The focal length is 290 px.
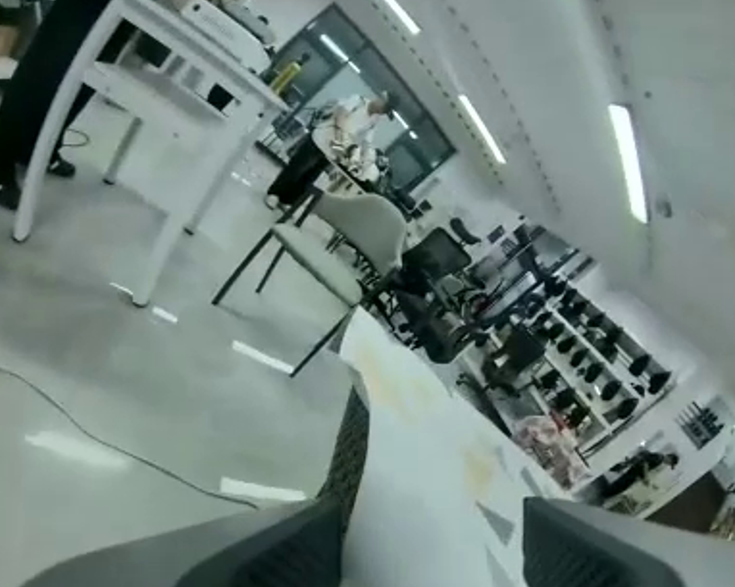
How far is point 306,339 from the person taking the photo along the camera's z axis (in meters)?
1.525

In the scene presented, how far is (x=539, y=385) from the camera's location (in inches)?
104.99

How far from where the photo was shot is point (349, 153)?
2.726 metres

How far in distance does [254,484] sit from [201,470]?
0.157m

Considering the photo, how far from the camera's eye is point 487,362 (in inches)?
113.74

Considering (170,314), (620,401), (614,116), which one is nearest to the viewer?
(170,314)

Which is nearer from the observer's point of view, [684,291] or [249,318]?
[249,318]

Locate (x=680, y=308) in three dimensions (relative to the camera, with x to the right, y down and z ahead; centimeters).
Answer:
(378.3, -4.9, 235.7)

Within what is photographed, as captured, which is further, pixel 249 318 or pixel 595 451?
pixel 595 451

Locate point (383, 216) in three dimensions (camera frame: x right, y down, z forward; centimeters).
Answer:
(7.3, -37.5, 143.5)

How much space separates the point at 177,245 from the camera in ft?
4.381

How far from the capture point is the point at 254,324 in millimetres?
1318

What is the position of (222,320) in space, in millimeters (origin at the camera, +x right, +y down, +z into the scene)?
(-598, 92, 1177)

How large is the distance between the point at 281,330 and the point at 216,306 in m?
0.334

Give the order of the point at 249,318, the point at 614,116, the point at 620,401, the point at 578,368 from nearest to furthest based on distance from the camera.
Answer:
the point at 249,318, the point at 614,116, the point at 620,401, the point at 578,368

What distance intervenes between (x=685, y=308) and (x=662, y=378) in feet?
4.632

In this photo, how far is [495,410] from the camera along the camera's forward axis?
295.6cm

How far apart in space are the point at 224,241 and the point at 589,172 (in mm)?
3744

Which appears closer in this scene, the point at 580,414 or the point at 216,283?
the point at 216,283

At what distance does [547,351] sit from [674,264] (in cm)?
187.7

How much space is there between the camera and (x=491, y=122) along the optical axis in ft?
12.099

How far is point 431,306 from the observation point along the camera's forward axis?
68.34 inches

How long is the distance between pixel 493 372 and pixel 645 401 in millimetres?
1596
